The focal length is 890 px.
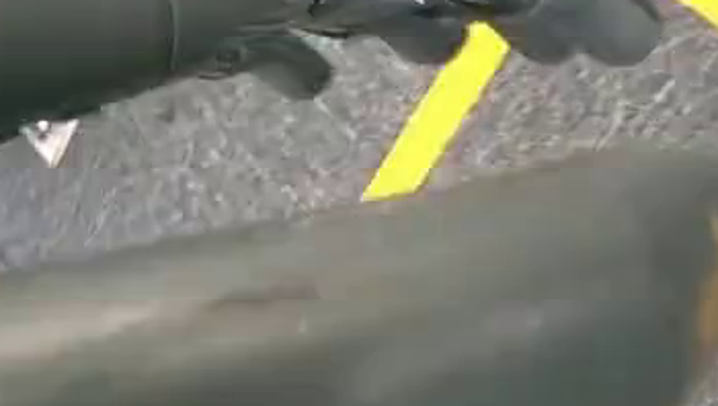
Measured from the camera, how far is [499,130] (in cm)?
54.4

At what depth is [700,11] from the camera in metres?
0.458

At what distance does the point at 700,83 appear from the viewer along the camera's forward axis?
17.98 inches

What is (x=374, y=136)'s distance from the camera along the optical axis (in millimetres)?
609
